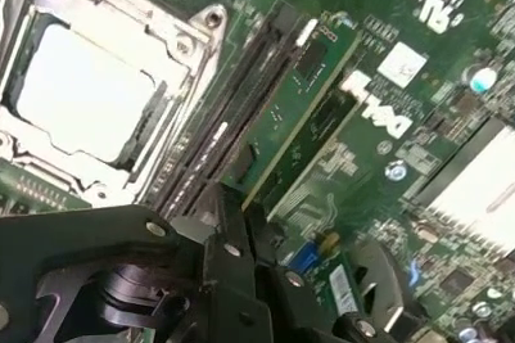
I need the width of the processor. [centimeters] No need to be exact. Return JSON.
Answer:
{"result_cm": 4}
